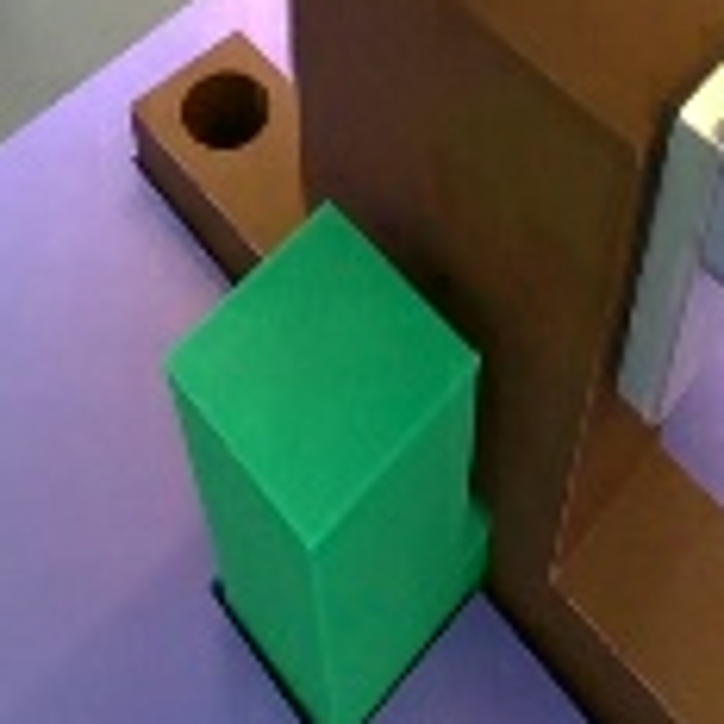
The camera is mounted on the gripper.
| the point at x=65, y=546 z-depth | 7 in |
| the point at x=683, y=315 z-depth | 5 in |
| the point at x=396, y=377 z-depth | 5 in |
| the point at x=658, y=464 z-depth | 7 in |
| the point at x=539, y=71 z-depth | 5 in |
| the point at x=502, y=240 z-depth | 5 in |
